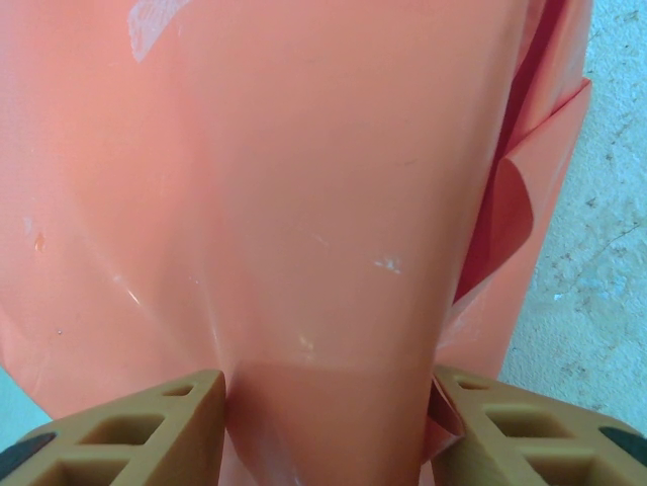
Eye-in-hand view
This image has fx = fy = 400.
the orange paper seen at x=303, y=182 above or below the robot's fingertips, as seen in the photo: above
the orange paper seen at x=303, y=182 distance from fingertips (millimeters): 49
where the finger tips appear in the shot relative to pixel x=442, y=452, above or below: above
